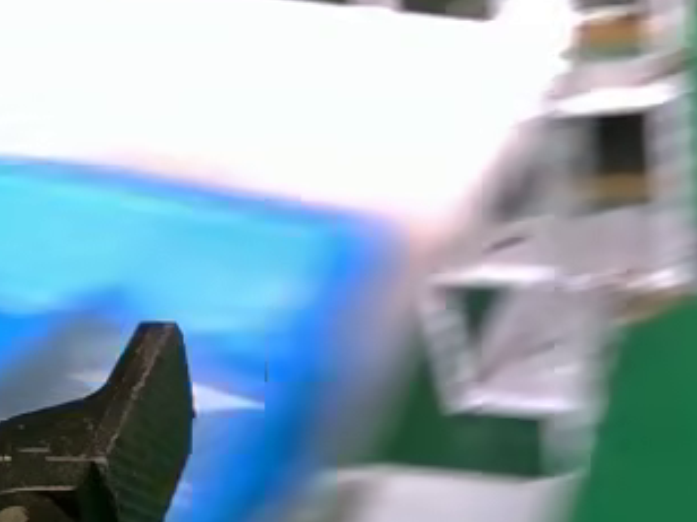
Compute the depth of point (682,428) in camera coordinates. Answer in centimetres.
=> Looks like 69.2 centimetres.
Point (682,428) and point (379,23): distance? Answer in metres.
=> Close to 0.356 metres.
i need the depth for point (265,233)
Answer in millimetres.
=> Point (265,233) sits about 381 millimetres away.
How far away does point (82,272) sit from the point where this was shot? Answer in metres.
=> I'd say 0.418 metres.
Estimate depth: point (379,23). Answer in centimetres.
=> Maybe 63.6 centimetres.
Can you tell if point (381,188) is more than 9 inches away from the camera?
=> yes
